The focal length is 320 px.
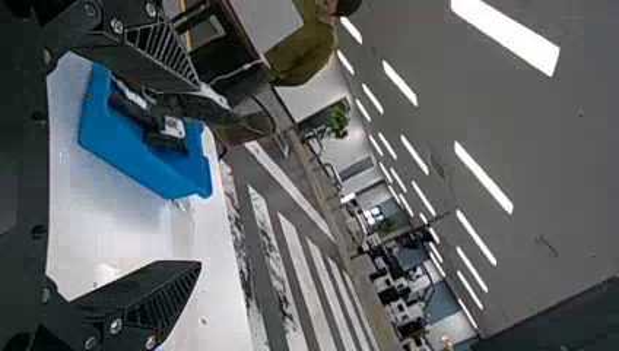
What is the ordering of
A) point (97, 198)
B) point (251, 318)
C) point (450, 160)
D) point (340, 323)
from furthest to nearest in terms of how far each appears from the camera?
point (450, 160) > point (340, 323) > point (251, 318) > point (97, 198)

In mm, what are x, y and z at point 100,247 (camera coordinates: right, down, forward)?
(-269, 93, 394)

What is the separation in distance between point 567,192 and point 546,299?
2.475 meters

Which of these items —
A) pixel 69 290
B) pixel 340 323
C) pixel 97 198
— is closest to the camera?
pixel 69 290

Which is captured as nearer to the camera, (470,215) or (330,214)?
(470,215)

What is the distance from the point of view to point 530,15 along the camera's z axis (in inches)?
92.03

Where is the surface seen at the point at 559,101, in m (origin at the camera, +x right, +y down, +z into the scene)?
(1.918, -0.565, 2.455)

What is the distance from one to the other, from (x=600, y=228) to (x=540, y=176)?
0.669 meters

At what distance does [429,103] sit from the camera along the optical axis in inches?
198.89

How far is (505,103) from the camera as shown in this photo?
313.3 cm

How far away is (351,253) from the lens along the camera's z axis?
24.444 ft

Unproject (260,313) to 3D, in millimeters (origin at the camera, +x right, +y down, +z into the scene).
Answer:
(-398, 1031, 2334)

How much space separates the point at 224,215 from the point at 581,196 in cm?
321.8

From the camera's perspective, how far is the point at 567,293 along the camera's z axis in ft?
12.571

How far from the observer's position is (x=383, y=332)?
657.1cm

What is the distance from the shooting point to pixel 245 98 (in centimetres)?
172.6

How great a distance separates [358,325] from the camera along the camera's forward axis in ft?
16.561

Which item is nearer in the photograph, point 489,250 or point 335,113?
point 489,250

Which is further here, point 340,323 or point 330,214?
point 330,214

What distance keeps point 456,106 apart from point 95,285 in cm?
454.6

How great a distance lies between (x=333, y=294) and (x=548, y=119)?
3350mm

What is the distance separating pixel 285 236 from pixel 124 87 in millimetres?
3376

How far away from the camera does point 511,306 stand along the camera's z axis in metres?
6.235
